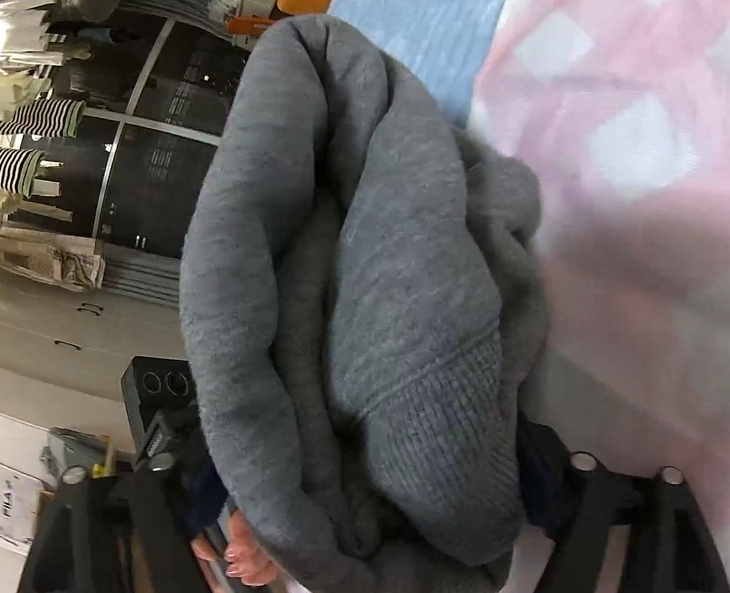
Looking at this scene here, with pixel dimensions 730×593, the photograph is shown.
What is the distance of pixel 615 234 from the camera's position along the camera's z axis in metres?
0.08

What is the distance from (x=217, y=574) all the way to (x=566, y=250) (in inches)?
12.23

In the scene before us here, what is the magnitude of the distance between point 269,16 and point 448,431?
6.121 feet

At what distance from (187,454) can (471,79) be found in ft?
0.68

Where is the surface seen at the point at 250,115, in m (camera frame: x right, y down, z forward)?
(-0.031, -0.048, 0.078)

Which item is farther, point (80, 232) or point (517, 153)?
point (80, 232)

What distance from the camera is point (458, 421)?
0.227 feet

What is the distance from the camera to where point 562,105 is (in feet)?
0.34

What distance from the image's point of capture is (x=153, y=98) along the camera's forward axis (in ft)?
5.60

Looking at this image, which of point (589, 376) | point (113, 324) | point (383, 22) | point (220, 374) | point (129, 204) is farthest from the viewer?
point (129, 204)

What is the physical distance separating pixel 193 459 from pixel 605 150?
0.523ft

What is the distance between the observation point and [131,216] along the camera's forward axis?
1.95 meters

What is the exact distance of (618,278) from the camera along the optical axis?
8.2cm

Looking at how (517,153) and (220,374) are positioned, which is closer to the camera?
(220,374)

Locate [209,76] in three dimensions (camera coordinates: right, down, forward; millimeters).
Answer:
(-1081, -1520, 1829)

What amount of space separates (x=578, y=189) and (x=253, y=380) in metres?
0.12

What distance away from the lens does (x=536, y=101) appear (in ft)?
0.38

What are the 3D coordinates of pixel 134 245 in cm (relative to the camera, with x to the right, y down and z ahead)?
(-166.2, -37.4, 204.4)

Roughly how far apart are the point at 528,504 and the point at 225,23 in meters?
2.61

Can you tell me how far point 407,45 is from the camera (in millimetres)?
225

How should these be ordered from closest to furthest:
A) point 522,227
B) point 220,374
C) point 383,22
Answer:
point 220,374 → point 522,227 → point 383,22

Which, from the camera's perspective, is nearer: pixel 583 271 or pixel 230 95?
pixel 583 271

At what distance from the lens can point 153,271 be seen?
193.6 cm
